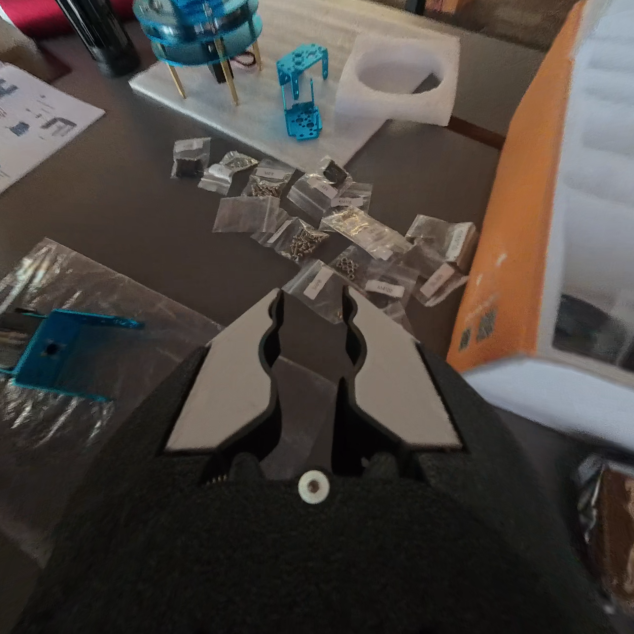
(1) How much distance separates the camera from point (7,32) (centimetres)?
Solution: 41.7cm
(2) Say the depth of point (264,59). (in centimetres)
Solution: 33.9cm
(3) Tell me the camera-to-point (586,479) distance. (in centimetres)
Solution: 14.7cm
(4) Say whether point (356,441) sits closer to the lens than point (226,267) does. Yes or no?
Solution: yes
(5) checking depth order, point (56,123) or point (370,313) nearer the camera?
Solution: point (370,313)
